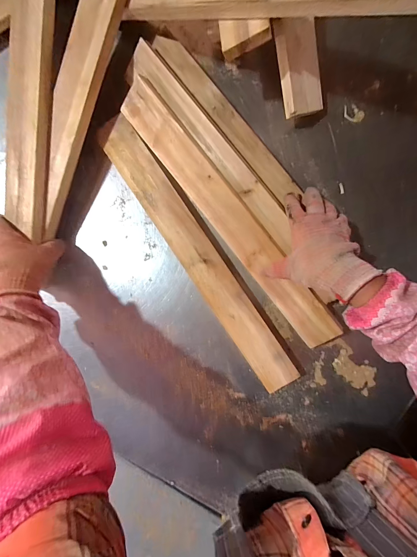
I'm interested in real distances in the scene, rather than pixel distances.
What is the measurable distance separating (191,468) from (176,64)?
0.668m

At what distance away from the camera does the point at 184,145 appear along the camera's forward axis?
0.379 m

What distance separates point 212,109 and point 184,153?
84 millimetres

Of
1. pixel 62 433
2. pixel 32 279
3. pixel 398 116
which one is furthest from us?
pixel 398 116

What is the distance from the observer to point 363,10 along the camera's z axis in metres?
0.246

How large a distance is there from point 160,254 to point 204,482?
0.412m

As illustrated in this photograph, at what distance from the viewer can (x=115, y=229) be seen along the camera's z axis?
0.432 meters

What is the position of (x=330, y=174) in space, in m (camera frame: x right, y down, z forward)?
(0.199, -0.168, 0.413)

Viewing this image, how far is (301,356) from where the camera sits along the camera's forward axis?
0.433m

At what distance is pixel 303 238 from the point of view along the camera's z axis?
0.338 metres

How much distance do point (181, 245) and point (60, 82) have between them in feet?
0.956

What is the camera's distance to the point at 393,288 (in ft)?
0.955

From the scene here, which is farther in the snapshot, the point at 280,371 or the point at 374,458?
the point at 280,371

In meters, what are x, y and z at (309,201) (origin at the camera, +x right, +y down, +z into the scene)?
(0.149, -0.113, 0.374)

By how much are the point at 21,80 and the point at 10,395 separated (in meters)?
0.421

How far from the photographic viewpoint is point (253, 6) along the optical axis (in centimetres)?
29.3

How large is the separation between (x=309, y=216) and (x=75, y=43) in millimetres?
409

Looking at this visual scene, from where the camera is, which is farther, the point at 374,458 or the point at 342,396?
the point at 342,396

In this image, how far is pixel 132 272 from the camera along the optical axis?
0.437m

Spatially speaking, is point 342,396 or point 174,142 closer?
point 174,142

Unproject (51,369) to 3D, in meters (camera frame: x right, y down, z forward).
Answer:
(-0.173, 0.100, 0.280)

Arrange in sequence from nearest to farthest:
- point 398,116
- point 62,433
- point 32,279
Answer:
point 62,433, point 32,279, point 398,116

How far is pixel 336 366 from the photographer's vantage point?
432 mm
